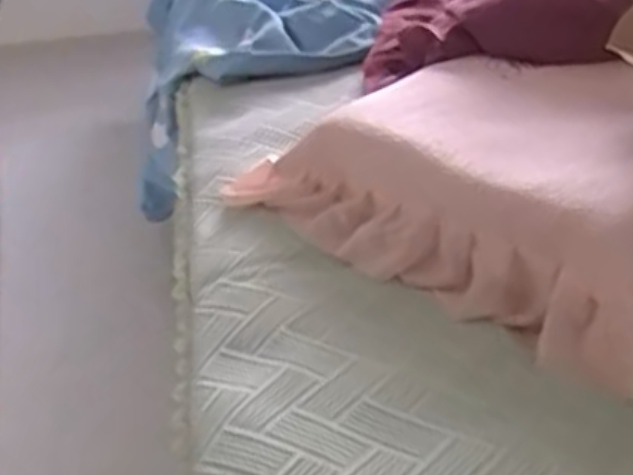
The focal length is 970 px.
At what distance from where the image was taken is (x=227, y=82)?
127.0 centimetres

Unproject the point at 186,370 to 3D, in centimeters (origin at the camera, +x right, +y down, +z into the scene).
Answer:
(-12.2, 12.4, 91.4)

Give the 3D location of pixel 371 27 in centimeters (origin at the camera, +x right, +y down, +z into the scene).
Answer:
(7.5, -28.6, 131.0)

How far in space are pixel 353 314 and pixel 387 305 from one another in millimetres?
33

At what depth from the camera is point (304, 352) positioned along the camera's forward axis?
0.857 meters

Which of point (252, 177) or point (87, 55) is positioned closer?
point (252, 177)

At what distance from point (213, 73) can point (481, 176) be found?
1.708ft

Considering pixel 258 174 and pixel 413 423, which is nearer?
pixel 413 423

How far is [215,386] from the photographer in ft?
2.764

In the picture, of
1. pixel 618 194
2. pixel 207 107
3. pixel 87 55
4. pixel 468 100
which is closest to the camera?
pixel 618 194

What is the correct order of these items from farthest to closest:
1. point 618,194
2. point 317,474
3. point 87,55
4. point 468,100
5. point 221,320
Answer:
point 87,55
point 468,100
point 221,320
point 618,194
point 317,474

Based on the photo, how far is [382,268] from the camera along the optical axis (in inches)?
35.43

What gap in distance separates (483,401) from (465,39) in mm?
470

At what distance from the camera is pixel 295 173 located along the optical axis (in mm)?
1019

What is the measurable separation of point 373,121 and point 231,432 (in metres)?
0.370

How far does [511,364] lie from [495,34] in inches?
19.07

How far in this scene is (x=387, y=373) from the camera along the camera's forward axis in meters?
0.828

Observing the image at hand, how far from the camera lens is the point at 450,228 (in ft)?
2.928

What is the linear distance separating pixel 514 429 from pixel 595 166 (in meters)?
0.256

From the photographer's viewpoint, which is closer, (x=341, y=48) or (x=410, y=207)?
(x=410, y=207)

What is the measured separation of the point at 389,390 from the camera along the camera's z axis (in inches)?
31.89

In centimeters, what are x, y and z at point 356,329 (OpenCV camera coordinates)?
(3.6, 8.2, 88.1)

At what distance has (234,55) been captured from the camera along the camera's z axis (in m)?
1.284
